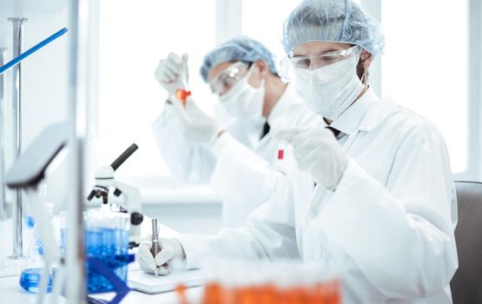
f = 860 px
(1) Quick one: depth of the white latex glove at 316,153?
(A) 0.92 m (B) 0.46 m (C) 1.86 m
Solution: C
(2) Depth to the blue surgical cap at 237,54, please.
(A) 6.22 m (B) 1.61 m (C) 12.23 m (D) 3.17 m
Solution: D
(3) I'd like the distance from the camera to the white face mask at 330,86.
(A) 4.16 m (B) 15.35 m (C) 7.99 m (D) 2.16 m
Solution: D
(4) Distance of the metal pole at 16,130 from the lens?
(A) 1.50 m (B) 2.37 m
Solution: B
